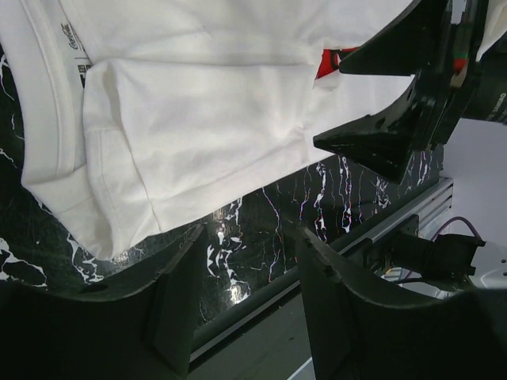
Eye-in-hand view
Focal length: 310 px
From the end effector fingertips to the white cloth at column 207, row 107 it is 0.16 m.
